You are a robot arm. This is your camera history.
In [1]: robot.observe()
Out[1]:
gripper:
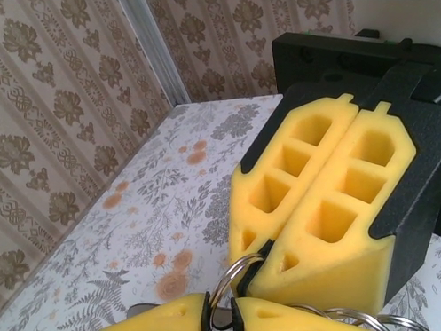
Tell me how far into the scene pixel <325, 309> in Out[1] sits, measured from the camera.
It's 9.3 centimetres away.
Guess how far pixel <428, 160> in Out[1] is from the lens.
Maybe 8.4 centimetres.
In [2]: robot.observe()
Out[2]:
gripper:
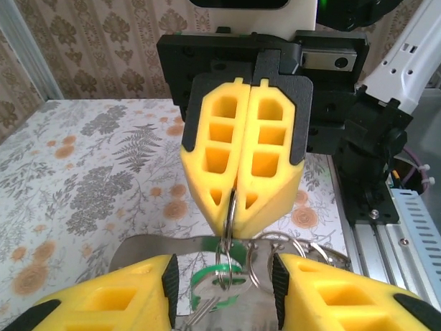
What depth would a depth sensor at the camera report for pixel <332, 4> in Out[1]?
64.8 centimetres or so.
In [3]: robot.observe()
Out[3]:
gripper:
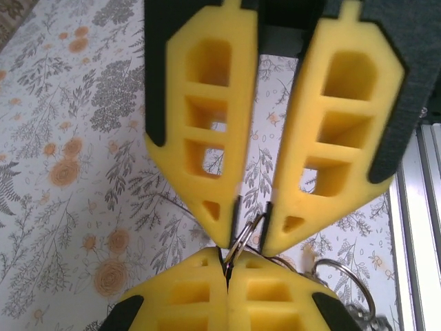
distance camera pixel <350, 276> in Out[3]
Depth: 27.4 centimetres.
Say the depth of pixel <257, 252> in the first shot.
Somewhere near 9.2 centimetres.
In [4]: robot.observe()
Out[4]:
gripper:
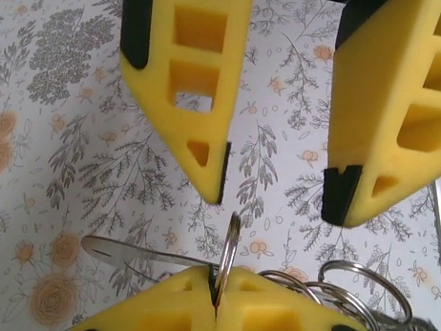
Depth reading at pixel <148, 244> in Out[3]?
Looks like 32.4 centimetres.
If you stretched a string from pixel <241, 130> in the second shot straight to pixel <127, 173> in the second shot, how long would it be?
It comes to 45.1 centimetres.
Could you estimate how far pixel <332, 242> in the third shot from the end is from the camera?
It's about 39.1 centimetres away.
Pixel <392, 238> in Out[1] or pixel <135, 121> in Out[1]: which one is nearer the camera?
Closer: pixel <392, 238> in Out[1]
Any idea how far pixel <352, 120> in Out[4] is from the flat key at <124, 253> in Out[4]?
approx 27.3 centimetres
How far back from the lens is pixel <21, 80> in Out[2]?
Looks like 72.6 centimetres.
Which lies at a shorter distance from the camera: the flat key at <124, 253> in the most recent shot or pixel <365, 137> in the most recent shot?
That's pixel <365, 137> in the most recent shot.
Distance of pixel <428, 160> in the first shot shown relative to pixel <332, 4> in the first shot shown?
I get 65.6 centimetres.
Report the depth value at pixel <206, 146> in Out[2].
Maybe 11.4 centimetres.
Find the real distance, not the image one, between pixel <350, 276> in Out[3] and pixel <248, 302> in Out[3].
Approximately 26.1 centimetres.
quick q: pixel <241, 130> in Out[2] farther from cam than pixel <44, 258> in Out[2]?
nope
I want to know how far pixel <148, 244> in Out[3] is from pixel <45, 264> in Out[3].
13.2 centimetres
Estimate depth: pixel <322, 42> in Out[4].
Around 41.2 centimetres.
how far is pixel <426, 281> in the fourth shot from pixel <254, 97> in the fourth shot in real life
It's about 22.3 centimetres.
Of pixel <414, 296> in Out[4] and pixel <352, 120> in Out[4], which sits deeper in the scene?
My answer is pixel <414, 296> in Out[4].
